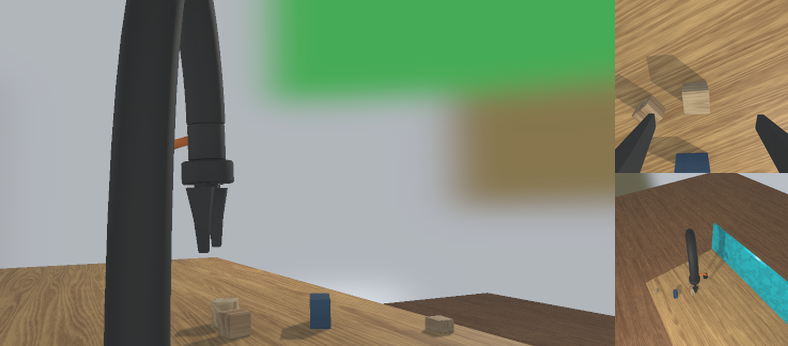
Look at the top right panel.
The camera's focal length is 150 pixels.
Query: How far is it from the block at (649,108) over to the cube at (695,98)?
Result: 6.8 cm
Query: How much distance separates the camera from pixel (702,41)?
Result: 21.5 cm
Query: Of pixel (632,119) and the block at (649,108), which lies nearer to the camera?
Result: the block at (649,108)
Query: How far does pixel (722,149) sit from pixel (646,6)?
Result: 26.9 cm
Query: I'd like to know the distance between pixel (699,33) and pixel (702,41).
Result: 1.3 cm
